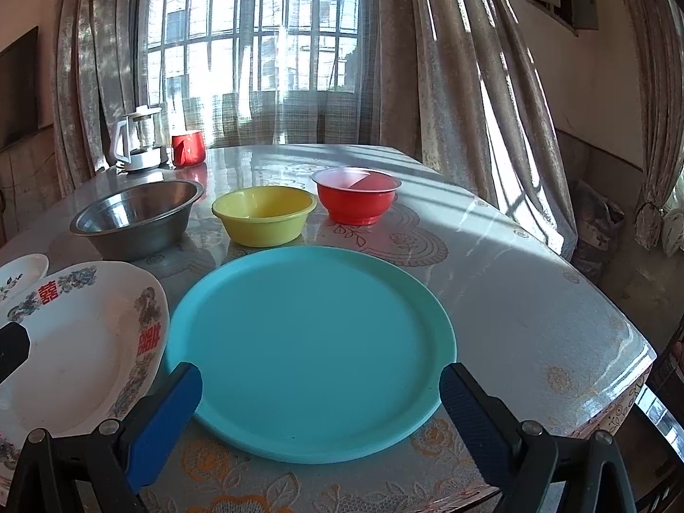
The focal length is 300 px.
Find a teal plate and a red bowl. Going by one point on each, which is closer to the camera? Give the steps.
Teal plate: pixel (320, 352), depth ≈ 19.4 cm
Red bowl: pixel (355, 195), depth ≈ 32.5 cm
Compare the depths: 19.4 < 32.5
Closer: teal plate
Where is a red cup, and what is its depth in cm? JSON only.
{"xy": [188, 147], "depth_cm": 61.8}
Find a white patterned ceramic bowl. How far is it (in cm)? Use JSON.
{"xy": [94, 322], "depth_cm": 18.8}
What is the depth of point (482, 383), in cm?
17.2
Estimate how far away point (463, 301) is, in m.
0.25
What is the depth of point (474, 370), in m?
0.18
